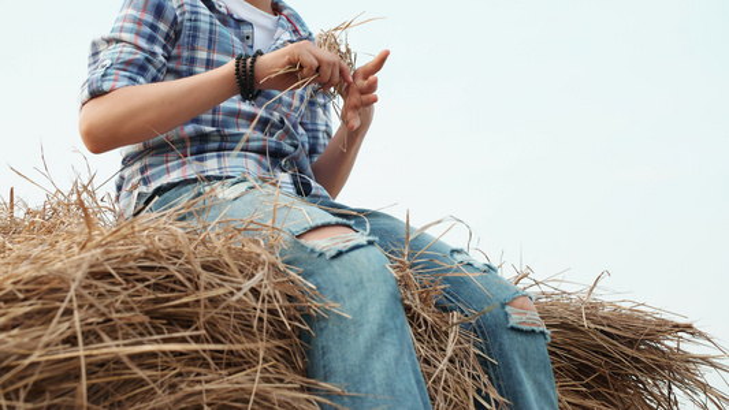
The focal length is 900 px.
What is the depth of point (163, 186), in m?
1.603
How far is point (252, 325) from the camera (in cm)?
120.9
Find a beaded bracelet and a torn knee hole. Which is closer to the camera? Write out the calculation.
Beaded bracelet: at (246, 75), depth ≈ 151.9 cm
Torn knee hole: at (326, 233), depth ≈ 133.4 cm
Comparison: 133.4 < 151.9
Closer: torn knee hole
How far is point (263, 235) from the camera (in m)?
1.325
